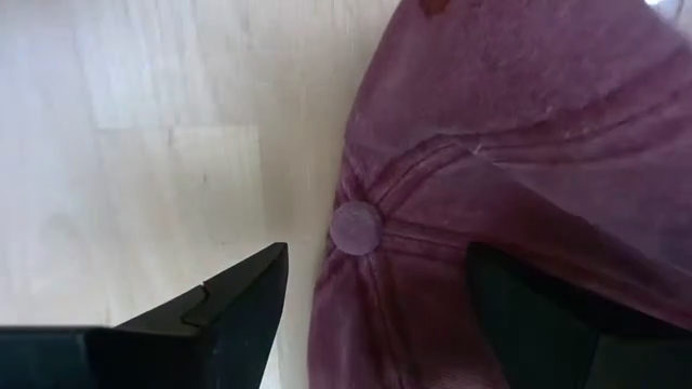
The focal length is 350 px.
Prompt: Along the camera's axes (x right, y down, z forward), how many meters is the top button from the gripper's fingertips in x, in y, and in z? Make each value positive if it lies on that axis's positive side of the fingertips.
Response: (-0.008, -0.012, -0.001)

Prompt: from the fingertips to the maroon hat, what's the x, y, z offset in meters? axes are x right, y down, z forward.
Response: (0.037, -0.033, -0.012)

